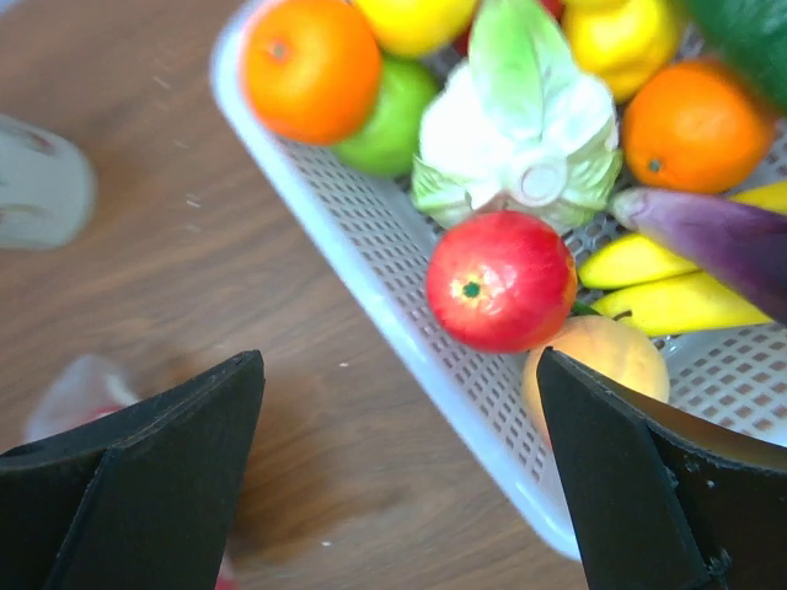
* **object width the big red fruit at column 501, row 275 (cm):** 8
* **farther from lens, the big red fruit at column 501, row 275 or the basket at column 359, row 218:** basket
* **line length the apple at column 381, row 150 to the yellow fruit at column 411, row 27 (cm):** 7
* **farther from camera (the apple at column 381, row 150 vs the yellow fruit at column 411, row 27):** apple
